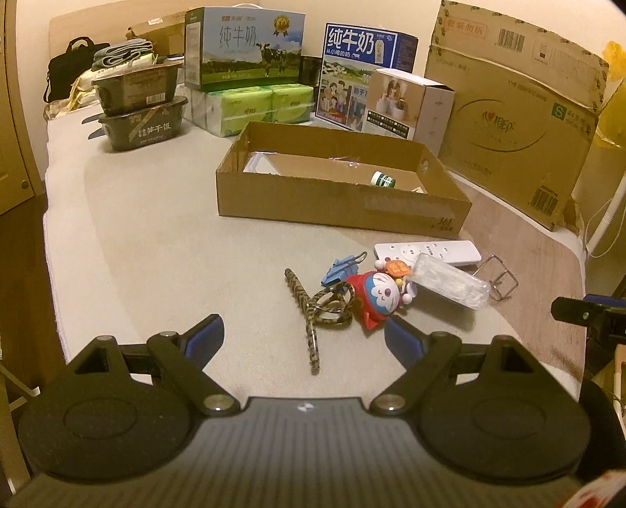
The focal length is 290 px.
### Could you estimate how far the spot at column 361, row 374 is from the camera? A rough figure will do.
23 cm.

### What is the depth value of the spot at column 195, row 232? A rough figure will do.
34 cm.

### If I'm looking through this camera, how far away is the spot at column 369, row 12? A rough figure will do.
103 cm.

### closer one? the spot at column 529, row 251 / the spot at column 184, row 138
The spot at column 529, row 251.

### how far away is the spot at column 221, row 228 from the camera in this shot
A rough figure will do.
35 cm.

### In the actual world, the spot at column 136, row 207 is how far from the spot at column 221, row 228? A rough figure will do.
14 cm.

### Give me the depth of the spot at column 136, row 207. A rough figure will do.
36 cm.

